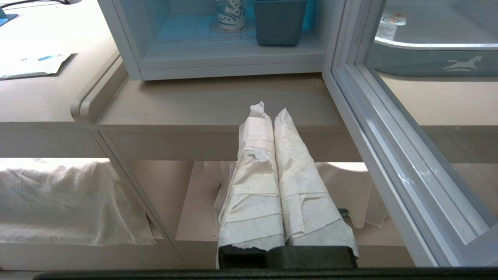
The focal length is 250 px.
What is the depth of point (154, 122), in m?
0.402
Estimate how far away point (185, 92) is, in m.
0.450
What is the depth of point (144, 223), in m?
0.777
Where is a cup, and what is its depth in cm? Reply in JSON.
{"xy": [234, 14], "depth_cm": 47.3}
